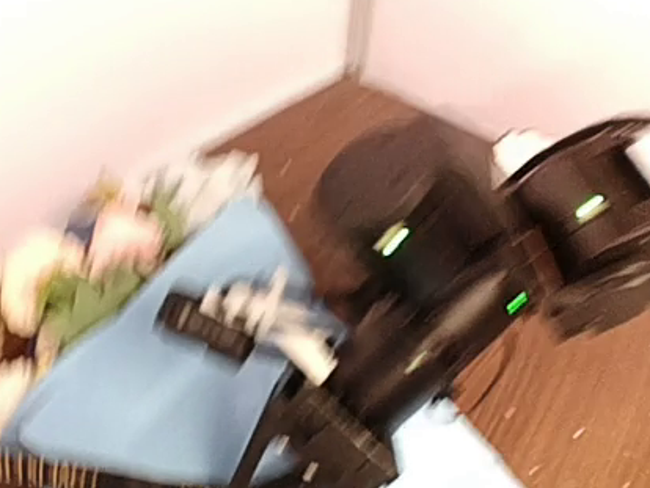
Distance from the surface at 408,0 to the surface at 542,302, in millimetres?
674 mm

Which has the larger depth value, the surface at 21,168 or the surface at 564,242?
The surface at 21,168

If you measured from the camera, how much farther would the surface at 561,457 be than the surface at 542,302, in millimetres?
163 mm

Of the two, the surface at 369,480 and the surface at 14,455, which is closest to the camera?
The surface at 369,480

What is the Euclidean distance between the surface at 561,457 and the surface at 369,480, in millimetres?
248 mm

